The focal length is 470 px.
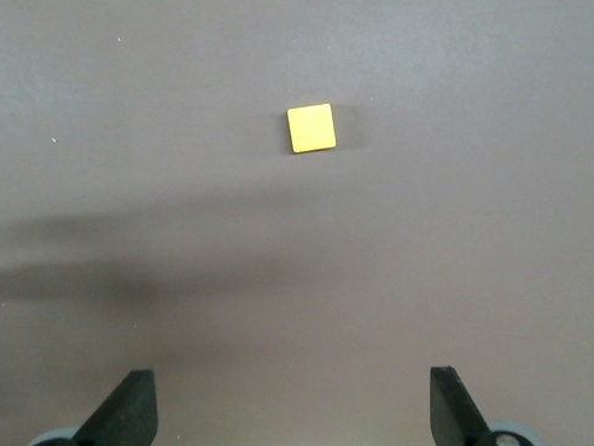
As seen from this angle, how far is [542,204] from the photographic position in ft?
1.91

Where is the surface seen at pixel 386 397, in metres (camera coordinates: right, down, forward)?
(0.126, 0.242, 0.653)

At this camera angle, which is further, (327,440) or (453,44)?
(327,440)

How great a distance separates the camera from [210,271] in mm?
624

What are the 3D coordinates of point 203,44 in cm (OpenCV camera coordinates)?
(-11.2, -21.5, 56.0)

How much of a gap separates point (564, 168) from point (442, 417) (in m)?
0.54

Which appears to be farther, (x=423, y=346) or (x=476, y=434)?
(x=423, y=346)

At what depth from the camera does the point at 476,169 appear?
576mm

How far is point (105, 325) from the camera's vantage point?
649 mm

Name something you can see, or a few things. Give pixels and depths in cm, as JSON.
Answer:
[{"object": "block", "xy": [312, 128], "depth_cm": 53.1}]

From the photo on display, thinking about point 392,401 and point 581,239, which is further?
point 392,401

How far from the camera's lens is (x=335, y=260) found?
24.10 inches

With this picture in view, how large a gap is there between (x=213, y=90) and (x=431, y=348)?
0.44 m

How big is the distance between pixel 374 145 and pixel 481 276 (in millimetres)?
224

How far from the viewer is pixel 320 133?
53.1 centimetres

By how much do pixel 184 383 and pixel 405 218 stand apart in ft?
1.24

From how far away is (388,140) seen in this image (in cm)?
57.4

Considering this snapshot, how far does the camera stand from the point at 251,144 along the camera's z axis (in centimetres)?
58.4
